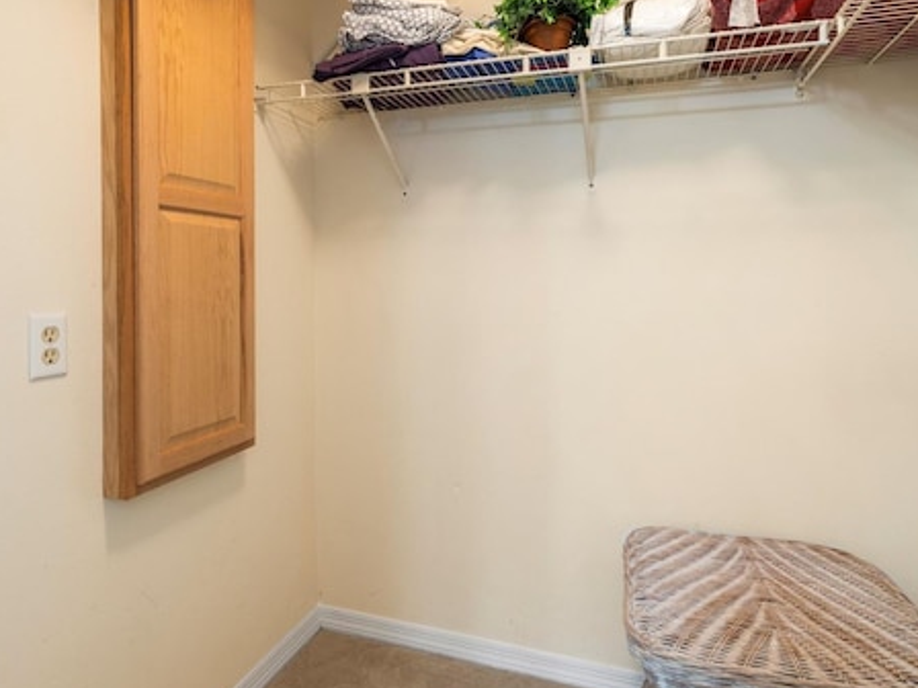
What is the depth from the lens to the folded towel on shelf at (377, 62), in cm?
165.4
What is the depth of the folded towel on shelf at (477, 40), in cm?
160.2
